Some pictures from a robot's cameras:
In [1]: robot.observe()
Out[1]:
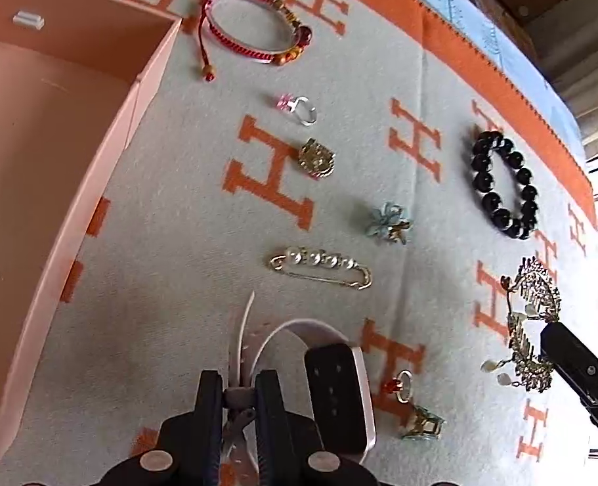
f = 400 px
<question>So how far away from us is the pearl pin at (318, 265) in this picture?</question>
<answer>18.8 cm.</answer>
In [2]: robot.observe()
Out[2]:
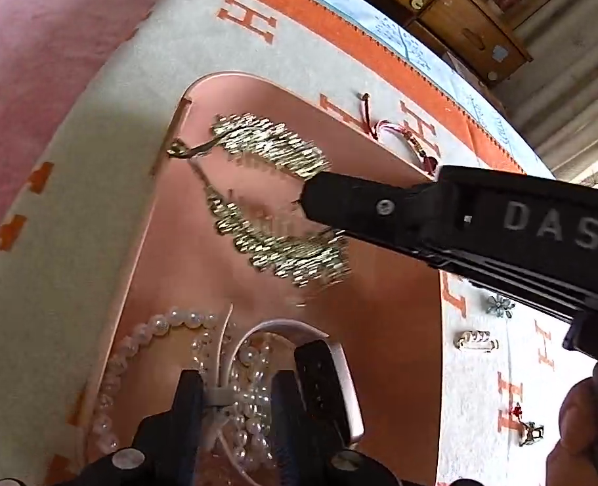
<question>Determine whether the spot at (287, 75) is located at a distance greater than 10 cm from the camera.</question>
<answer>Yes.</answer>
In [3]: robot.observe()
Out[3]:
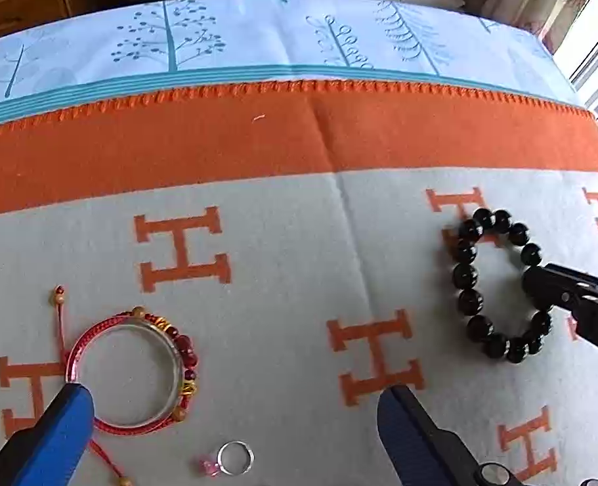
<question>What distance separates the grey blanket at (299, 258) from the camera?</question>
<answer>21.1 cm.</answer>
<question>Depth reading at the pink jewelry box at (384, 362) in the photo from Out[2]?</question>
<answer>17.7 cm.</answer>
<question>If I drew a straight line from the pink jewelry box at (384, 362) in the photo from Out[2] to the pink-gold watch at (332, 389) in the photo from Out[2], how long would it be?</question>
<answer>4.9 cm.</answer>
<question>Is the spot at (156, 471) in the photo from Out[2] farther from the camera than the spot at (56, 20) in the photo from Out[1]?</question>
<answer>No.</answer>
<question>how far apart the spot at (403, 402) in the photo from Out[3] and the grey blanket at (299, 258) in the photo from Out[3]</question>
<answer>12.0 cm.</answer>
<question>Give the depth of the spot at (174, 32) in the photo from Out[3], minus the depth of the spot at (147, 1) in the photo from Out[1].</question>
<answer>8.9 cm.</answer>
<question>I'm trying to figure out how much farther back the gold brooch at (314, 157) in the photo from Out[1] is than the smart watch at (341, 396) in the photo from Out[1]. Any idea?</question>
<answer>6.6 cm.</answer>
